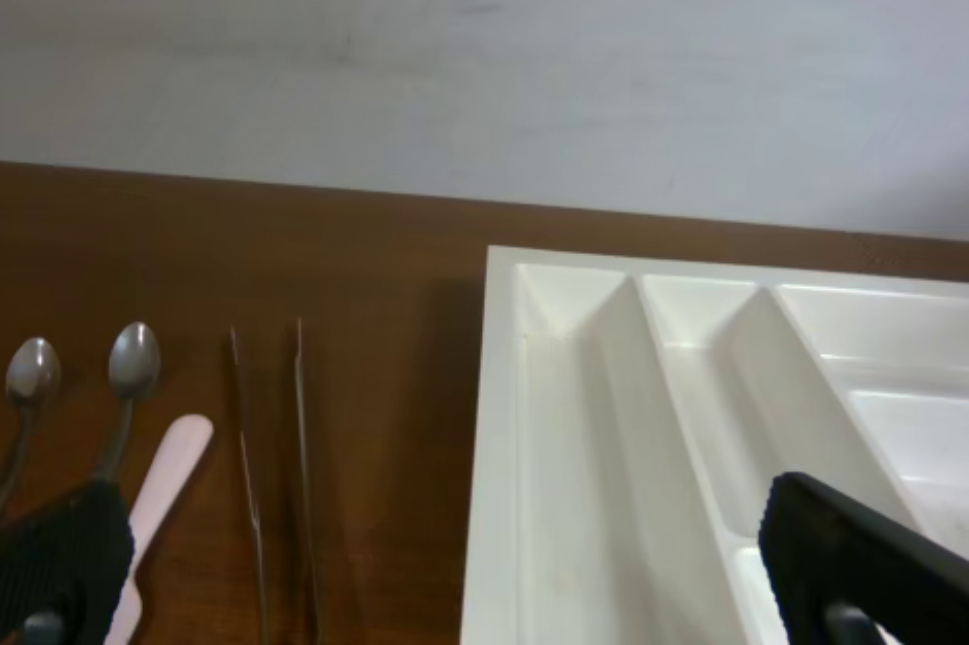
After turning this image 90 degrees to the left, is the metal spoon at pixel <135, 353> in the top or bottom half?
Answer: Bottom.
Panning which way, left or right, would bring the white plastic spoon at pixel <186, 439> through the centre of the view before it exits?
Answer: Left.
Should a person facing the camera turn left to look at the white plastic spoon at pixel <186, 439>?
Answer: No.
